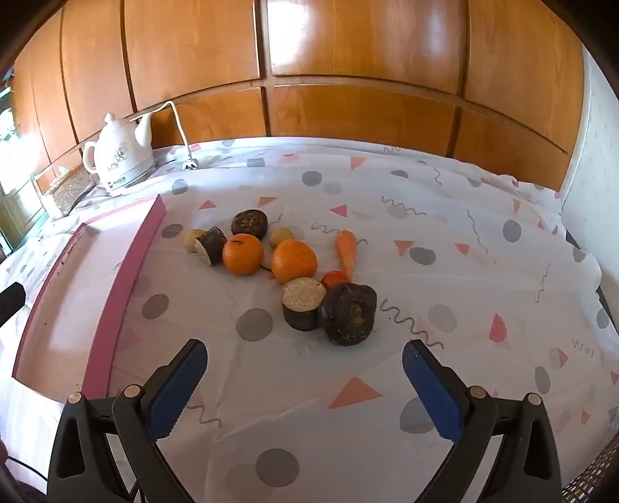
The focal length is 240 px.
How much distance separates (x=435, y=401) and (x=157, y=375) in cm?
10.5

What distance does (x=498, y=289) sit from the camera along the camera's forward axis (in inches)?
7.80

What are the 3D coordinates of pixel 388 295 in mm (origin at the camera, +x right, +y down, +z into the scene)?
(75, 23, 203)

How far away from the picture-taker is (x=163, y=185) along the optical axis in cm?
33.6

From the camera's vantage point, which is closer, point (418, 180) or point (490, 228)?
point (490, 228)

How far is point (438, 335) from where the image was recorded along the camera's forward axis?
0.17m

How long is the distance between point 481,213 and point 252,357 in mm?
326

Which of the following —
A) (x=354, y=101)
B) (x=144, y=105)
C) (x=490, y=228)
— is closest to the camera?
(x=490, y=228)

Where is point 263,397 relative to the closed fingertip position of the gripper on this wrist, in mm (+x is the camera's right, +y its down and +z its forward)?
(-29, 50, 13)

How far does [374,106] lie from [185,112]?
0.41 meters

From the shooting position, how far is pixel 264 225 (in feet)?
0.82

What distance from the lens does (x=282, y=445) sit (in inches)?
4.66

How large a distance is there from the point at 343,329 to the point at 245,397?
0.08 metres

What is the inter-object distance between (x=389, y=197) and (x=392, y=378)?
0.25 metres

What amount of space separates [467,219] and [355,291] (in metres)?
0.23

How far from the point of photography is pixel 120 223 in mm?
293

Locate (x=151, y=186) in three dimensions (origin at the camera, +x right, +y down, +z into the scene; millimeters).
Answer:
(-269, -146, 336)

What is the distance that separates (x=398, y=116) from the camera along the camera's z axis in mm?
364

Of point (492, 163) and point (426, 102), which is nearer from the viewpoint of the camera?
point (426, 102)

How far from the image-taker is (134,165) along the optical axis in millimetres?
387

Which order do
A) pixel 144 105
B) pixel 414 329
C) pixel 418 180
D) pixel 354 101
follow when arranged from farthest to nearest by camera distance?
pixel 144 105, pixel 354 101, pixel 418 180, pixel 414 329

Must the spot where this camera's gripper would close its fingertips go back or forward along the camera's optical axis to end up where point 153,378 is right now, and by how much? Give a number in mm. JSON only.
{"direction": "back", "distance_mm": 61}

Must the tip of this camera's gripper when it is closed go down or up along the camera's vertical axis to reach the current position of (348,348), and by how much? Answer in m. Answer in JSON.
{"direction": "down", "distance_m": 0.022}

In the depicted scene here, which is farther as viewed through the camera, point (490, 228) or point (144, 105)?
point (144, 105)

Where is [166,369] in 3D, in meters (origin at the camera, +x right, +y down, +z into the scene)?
(-0.053, 0.039, 0.075)

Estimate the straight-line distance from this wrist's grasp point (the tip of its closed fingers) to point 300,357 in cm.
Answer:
4.4

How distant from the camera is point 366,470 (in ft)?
0.34
